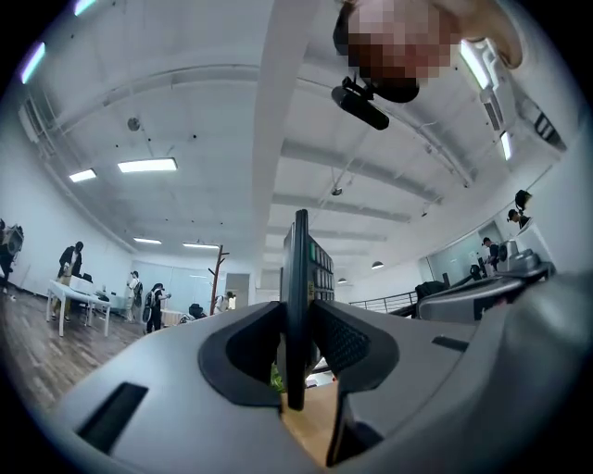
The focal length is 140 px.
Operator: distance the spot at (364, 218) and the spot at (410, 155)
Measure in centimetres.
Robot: 266.7 cm
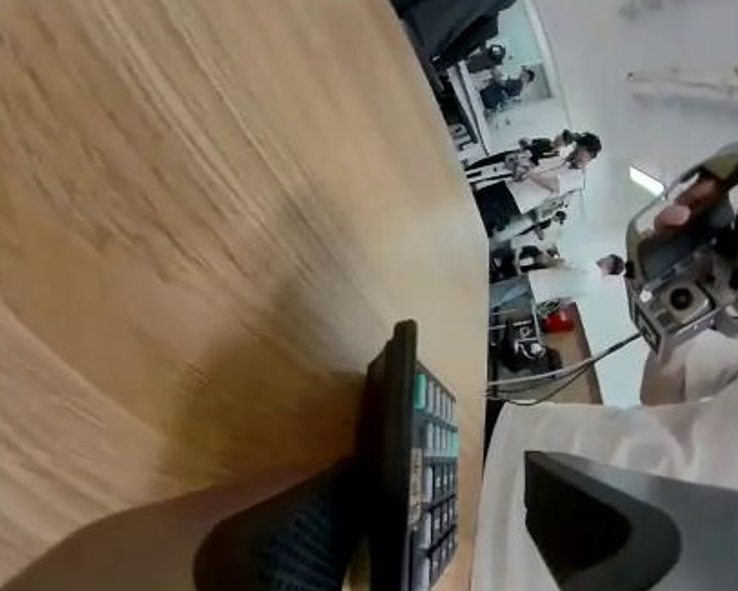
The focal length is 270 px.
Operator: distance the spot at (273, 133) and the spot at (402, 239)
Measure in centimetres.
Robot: 12.7 cm
